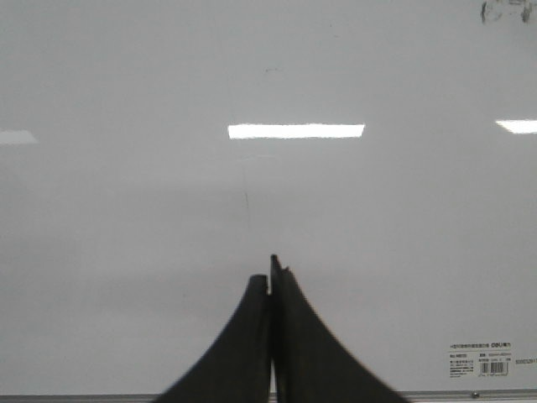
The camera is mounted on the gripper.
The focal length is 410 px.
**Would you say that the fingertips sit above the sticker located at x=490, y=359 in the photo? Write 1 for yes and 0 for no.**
1

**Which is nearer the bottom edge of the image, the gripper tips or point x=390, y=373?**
point x=390, y=373

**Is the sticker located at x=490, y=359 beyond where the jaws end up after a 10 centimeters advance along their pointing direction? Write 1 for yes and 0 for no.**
1

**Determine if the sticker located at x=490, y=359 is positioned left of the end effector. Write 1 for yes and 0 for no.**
0

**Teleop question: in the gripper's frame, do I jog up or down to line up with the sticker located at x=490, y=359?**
down

